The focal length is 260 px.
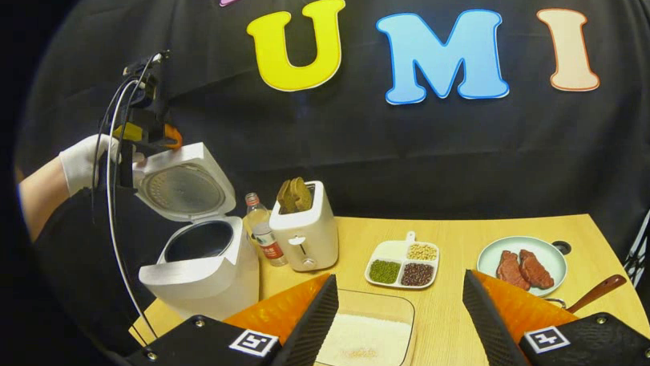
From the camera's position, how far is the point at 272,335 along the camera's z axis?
0.285 ft

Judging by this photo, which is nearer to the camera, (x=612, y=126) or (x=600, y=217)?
(x=612, y=126)

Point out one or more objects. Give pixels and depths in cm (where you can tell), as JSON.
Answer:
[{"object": "bottle", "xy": [261, 241], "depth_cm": 59.0}, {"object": "plate", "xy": [502, 247], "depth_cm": 46.8}, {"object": "rice cooker", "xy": [204, 269], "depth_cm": 41.8}, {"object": "toaster", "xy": [305, 232], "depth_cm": 52.5}, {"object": "wooden handle", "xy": [599, 291]}]

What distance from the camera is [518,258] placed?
0.419m

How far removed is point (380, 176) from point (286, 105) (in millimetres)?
390

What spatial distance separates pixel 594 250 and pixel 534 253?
18.0 cm

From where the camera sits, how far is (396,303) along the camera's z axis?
1.436 feet

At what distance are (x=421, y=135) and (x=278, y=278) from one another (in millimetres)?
572

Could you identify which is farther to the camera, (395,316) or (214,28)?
(214,28)

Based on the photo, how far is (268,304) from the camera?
114mm

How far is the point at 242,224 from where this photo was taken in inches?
23.32

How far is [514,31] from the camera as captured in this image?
1.435 ft

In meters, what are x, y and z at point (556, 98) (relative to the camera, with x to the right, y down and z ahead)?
(0.609, -0.266, 0.453)

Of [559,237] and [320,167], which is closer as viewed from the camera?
[559,237]

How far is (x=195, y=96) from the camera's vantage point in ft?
2.907

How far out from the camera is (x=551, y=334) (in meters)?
0.047

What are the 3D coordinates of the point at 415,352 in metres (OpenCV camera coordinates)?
(0.121, 0.326, 0.325)

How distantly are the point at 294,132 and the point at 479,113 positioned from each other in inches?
22.16
